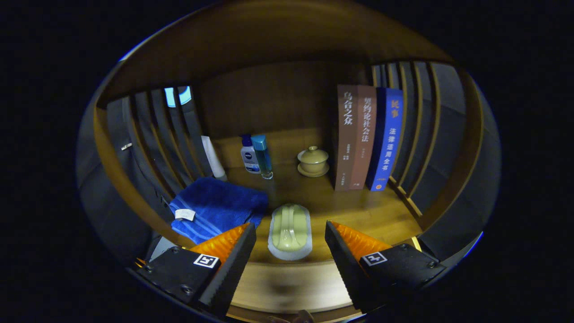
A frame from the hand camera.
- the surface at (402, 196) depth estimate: 26.3 centimetres
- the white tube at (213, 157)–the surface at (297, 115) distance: 27.2 centimetres
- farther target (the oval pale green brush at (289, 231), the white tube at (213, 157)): the white tube
